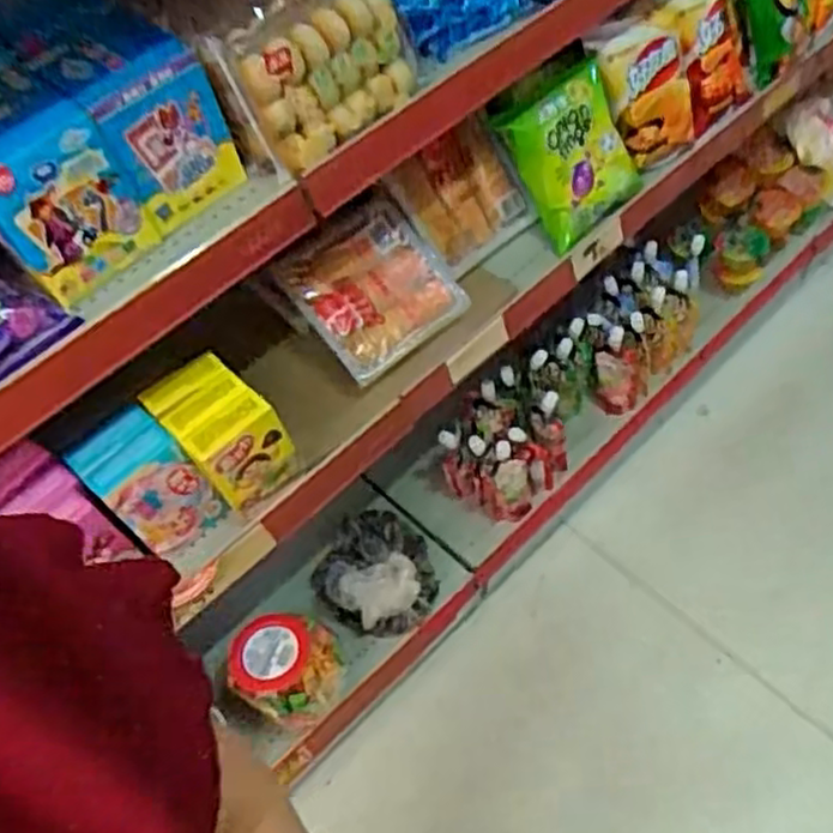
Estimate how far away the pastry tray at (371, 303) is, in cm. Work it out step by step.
Edge pixels: (325, 229), (416, 349)
Physical size ~ 17.1 cm
Size in the image = sqrt((416 - 325)**2 + (349 - 229)**2) = 151 px
Focal length ~ 860 px
Depth = focal length * physical size / size in the image = 860 * 17.1 / 151 = 97.4 cm
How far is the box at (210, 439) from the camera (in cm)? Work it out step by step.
Edge pixels: (177, 370), (281, 489)
Physical size ~ 16.1 cm
Size in the image = sqrt((281 - 177)**2 + (489 - 370)**2) = 158 px
Depth = focal length * physical size / size in the image = 860 * 16.1 / 158 = 87.6 cm
